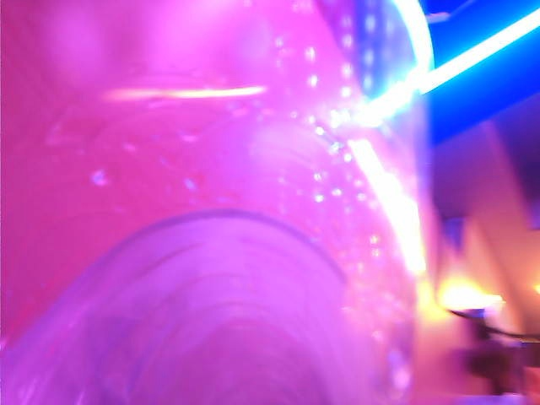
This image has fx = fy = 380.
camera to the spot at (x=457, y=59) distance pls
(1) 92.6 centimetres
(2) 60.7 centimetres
(1)
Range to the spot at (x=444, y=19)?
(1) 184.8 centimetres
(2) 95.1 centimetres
(2)
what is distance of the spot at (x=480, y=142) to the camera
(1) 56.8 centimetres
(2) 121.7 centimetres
(2)
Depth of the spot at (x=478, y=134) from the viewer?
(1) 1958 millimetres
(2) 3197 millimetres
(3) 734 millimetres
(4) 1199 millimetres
(4)
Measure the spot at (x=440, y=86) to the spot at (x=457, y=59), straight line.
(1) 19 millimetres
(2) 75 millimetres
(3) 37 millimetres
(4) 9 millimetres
(2)
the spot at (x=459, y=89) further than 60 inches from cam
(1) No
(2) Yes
(1)
